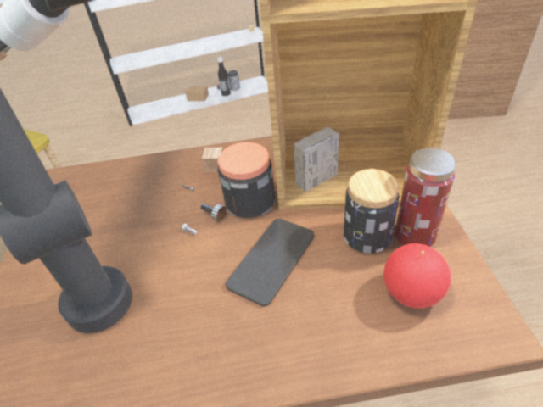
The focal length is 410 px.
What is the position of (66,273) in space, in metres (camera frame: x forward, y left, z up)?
(0.499, 0.249, -0.085)

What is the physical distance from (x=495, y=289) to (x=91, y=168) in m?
0.752

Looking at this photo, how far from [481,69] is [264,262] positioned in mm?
1871

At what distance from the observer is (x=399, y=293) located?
20.43 inches

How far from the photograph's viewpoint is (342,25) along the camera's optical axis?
0.657 meters

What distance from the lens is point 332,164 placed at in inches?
28.37

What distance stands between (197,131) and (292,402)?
1.986 metres

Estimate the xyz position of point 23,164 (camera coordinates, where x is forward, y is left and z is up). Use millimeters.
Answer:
(417, 252, 40)

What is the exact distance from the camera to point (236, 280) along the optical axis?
1.956 ft

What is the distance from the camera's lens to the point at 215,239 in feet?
2.192

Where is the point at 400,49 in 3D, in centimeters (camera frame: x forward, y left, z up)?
(68.0, -21.4, 25.5)

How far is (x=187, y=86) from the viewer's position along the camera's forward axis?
2.703 metres

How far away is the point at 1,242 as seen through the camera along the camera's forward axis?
70.33 inches

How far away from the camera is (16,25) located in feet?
2.124

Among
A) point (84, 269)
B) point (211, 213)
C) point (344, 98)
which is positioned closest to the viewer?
point (84, 269)

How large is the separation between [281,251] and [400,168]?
284 mm

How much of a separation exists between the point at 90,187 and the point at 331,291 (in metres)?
0.506

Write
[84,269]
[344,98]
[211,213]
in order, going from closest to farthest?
1. [84,269]
2. [211,213]
3. [344,98]

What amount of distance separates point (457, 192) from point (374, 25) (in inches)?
52.06

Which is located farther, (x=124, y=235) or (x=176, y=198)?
(x=176, y=198)

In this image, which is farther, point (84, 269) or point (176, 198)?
point (176, 198)

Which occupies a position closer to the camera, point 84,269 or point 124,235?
point 84,269

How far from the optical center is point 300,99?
0.751 metres
